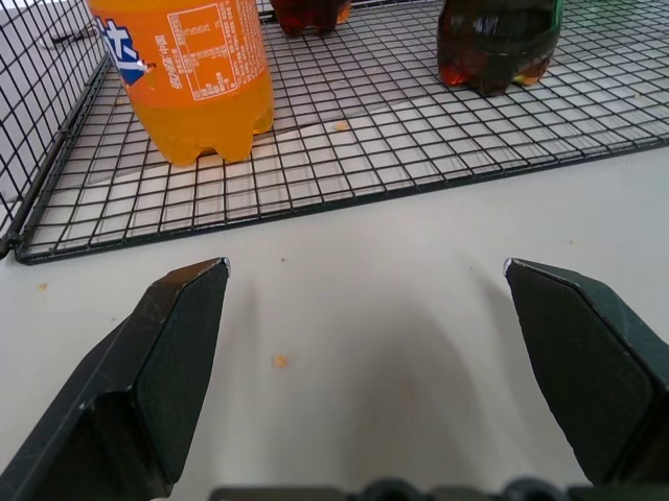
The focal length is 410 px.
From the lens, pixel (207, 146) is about 17.6 cm away.
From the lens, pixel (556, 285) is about 8.2 cm away.
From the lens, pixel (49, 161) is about 19.7 cm away.
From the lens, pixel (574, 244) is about 14.2 cm away.
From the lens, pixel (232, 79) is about 15.7 cm away.
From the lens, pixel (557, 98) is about 21.0 cm away.
